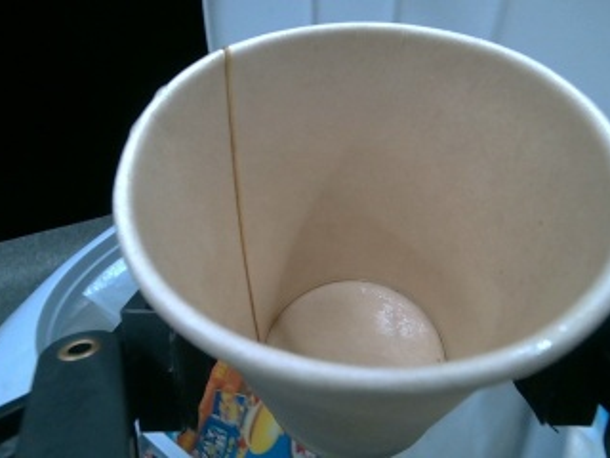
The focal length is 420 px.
Which one's nearer, the colourful wrapper located at (231, 420) or the spot at (42, 268)? Return JSON. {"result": "colourful wrapper located at (231, 420)"}
How far away does the spot at (31, 247) sit from the point where this was shot in centimeters? Return JSON. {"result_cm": 131.9}
Which would the camera see as farther away: the spot at (607, 386) or the spot at (136, 75)? Return JSON. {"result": "spot at (136, 75)"}
How far into the scene is the spot at (237, 395), counting from the camera in centimeters? Return JSON. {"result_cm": 20.8}
